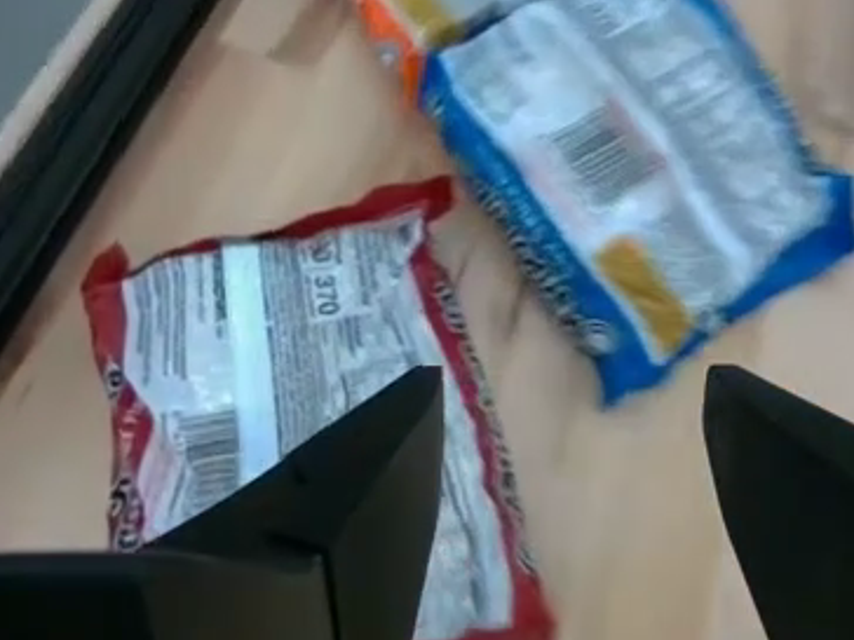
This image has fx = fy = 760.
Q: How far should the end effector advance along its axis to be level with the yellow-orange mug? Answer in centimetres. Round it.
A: I don't see a yellow-orange mug.
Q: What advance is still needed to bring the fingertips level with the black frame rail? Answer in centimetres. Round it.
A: Around 17 cm forward.
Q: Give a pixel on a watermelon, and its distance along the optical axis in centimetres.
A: The camera can't see the watermelon from here.
